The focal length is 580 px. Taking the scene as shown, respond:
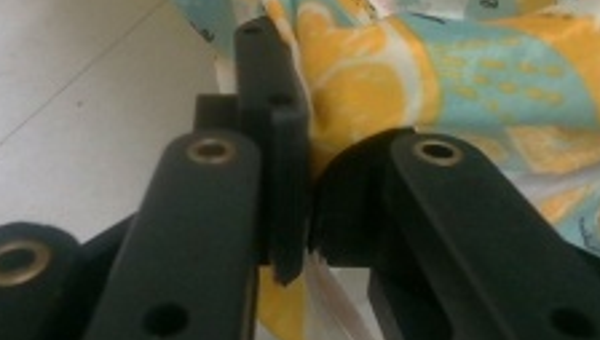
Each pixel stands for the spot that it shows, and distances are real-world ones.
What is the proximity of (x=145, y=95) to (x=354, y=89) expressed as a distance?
0.433ft

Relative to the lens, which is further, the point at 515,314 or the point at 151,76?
the point at 151,76

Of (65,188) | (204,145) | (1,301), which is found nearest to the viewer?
(1,301)

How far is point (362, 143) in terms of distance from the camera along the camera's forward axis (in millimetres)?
94

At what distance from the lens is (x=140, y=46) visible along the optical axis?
21.7cm

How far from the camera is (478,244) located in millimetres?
67

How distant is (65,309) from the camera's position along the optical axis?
0.060 metres

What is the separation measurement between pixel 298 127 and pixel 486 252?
3.4cm

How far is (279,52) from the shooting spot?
104 millimetres

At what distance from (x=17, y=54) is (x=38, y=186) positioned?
5.0cm

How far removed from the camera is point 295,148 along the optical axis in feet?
0.291

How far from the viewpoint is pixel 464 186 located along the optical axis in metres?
0.077

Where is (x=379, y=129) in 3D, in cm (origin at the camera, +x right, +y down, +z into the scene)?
(1.3, -0.7, 9.6)

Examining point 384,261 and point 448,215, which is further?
point 384,261

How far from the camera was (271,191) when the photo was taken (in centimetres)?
9.1

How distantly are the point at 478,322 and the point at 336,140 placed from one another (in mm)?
41

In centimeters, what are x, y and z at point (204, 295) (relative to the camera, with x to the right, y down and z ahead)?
(-0.9, 1.2, 5.8)

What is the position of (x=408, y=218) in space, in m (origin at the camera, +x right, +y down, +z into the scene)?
(0.014, 0.006, 0.078)

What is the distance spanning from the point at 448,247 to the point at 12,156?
16.5 cm

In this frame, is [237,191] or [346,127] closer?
[237,191]

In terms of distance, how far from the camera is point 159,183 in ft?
0.241

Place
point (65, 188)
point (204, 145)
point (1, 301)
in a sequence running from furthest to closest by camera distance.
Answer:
point (65, 188) → point (204, 145) → point (1, 301)
